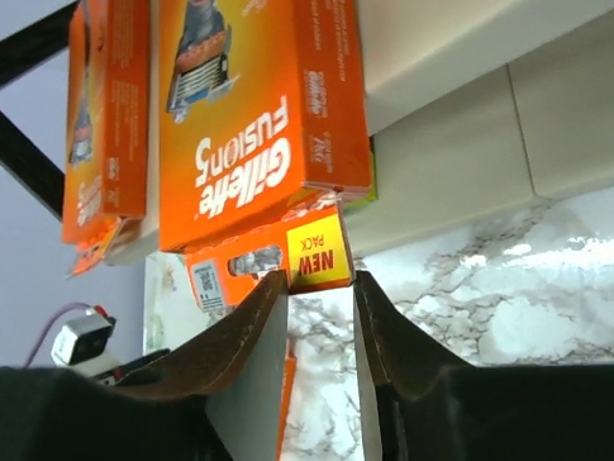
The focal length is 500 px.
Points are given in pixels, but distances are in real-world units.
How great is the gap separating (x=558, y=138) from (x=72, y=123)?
337 mm

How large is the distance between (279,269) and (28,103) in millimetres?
849

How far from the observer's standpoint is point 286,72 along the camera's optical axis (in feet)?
0.437

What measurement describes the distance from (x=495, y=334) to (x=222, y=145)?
28.7 cm

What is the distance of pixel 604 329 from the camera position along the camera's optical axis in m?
0.304

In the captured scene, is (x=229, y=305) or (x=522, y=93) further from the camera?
(x=522, y=93)

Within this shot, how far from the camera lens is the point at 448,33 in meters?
0.122

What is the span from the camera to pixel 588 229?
1.028 feet

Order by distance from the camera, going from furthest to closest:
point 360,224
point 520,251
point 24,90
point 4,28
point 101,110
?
point 24,90 → point 4,28 → point 360,224 → point 520,251 → point 101,110

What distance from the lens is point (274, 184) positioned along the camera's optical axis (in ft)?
0.441

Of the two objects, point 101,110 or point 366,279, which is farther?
point 101,110

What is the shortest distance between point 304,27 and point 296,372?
48.8 cm

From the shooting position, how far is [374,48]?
14.3 cm

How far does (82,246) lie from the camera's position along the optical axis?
1.125 ft

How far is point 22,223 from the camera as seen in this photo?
0.830 metres

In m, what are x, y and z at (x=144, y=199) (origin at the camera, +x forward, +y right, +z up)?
(0.295, -0.094, 0.018)

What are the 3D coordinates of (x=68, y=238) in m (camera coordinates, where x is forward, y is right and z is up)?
(0.352, -0.163, -0.006)

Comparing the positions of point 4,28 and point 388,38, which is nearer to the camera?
point 388,38

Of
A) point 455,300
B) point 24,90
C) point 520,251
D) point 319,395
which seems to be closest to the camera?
point 520,251

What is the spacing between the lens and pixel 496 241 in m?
0.367

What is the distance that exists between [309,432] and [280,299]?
47.0 cm

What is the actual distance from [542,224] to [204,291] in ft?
0.820

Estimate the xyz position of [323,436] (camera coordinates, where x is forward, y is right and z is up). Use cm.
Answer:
(53.1, 1.8, -21.8)
